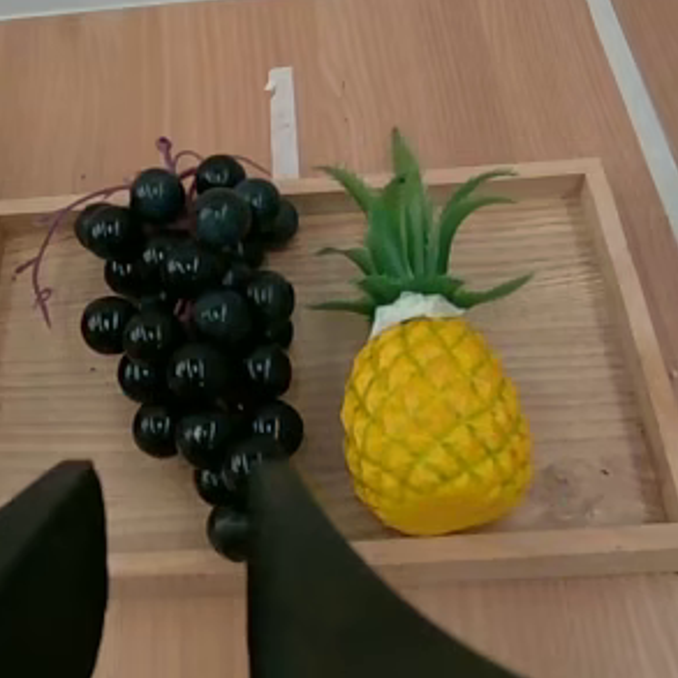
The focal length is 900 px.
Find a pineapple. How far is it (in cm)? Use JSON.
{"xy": [438, 445], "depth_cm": 26.1}
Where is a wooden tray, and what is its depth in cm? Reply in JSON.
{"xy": [612, 507], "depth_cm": 30.1}
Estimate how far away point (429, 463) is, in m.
0.261
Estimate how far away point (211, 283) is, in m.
0.313
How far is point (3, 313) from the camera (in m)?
0.369
